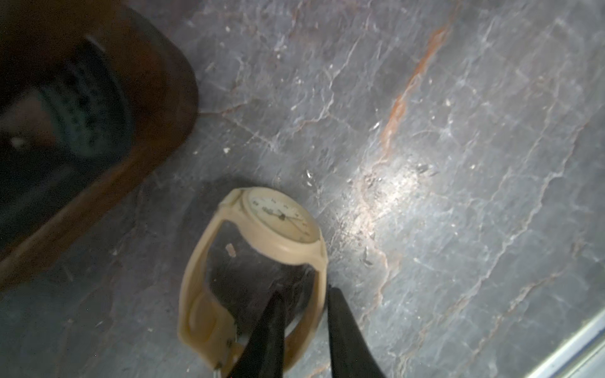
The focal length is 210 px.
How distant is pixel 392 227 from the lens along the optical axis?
0.10m

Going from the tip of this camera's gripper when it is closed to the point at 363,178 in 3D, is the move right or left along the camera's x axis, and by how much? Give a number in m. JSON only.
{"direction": "right", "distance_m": 0.026}

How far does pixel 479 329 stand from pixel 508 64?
12.2cm

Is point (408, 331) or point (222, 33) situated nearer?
point (222, 33)

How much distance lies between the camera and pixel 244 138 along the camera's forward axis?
9.0 centimetres

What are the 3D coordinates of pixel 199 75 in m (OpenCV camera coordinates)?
(-0.043, -0.041, 0.086)

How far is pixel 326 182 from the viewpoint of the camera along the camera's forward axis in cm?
9.5

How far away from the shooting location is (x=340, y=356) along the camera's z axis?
62 mm

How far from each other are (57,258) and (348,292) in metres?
0.13

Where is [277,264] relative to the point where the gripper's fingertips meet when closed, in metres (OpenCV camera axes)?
(-0.013, -0.015, 0.003)

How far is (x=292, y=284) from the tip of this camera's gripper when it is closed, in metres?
0.009

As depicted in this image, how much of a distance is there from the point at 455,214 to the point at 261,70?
108 millimetres

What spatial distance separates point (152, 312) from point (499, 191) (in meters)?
0.17

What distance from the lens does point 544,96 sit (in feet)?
0.32

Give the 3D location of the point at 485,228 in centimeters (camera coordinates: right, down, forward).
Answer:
(8.8, 2.1, 10.4)

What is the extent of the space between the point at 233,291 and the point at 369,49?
11.7 centimetres

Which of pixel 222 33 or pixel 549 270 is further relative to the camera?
pixel 549 270

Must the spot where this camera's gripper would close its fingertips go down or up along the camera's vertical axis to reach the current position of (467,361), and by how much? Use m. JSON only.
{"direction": "down", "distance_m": 0.038}

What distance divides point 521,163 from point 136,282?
18.6 cm

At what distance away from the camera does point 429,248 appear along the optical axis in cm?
10.3

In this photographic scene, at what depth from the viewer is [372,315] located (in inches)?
4.11

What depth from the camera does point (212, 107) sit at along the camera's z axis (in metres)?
0.09

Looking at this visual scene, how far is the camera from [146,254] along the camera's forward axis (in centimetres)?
9.3

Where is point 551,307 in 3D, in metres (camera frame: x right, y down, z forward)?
(0.130, 0.062, 0.112)
